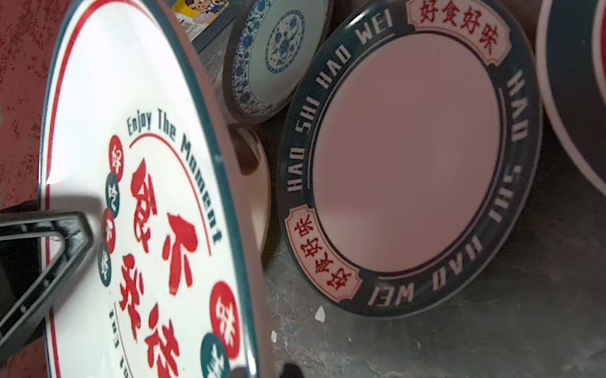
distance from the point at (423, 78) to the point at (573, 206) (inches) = 4.0
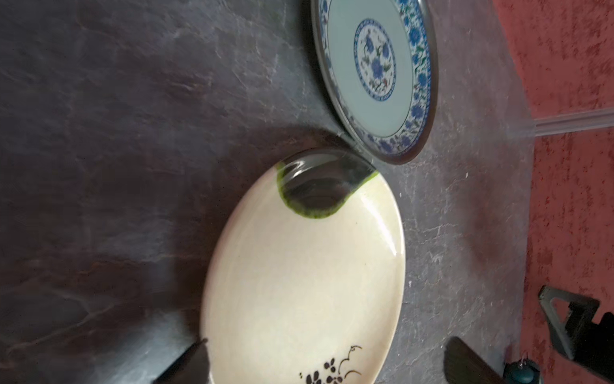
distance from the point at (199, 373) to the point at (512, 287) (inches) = 25.5
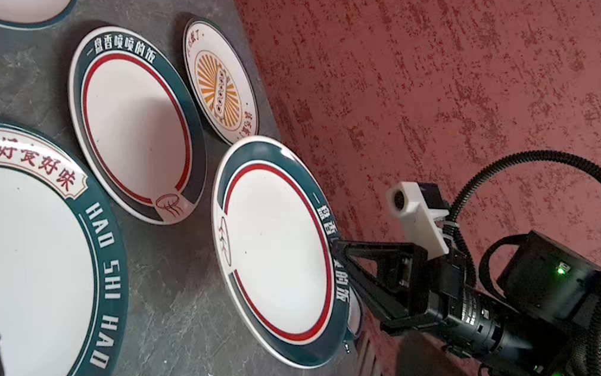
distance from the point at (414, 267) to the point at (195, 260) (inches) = 8.2
